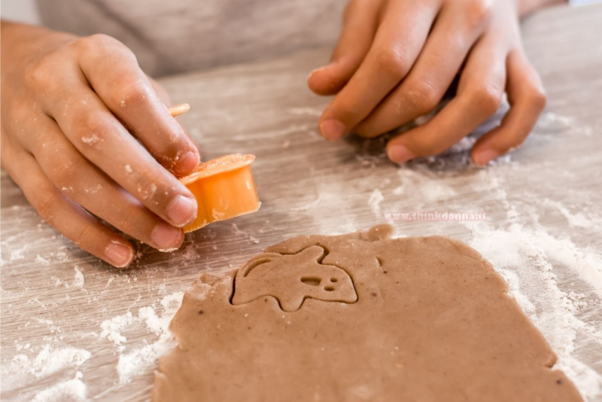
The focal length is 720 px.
Operator: What size is the cut ghost shape in dough near 293,280 along its longest edge? Give it in mm.
Robot: Approximately 53 millimetres
